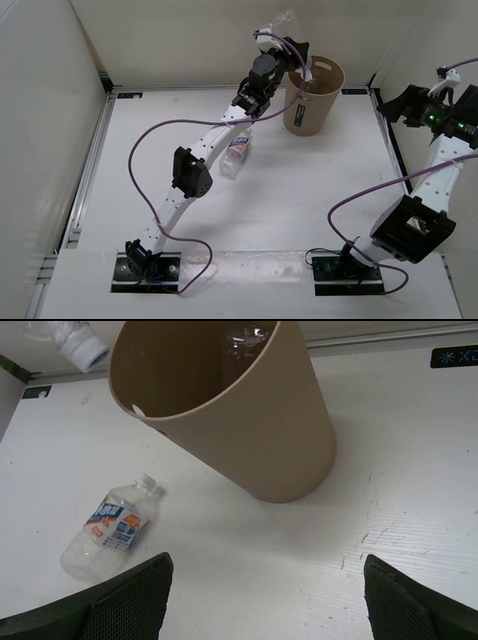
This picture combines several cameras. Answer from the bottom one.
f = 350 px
what sideways move puts the gripper in line with the bin at [256, 438]?
Left: 20 millimetres
From where this photo was taken, how far away is the bin at [256, 438]?
1) 2425 millimetres
2) 649 millimetres
3) 1254 millimetres
4) 335 millimetres
4)
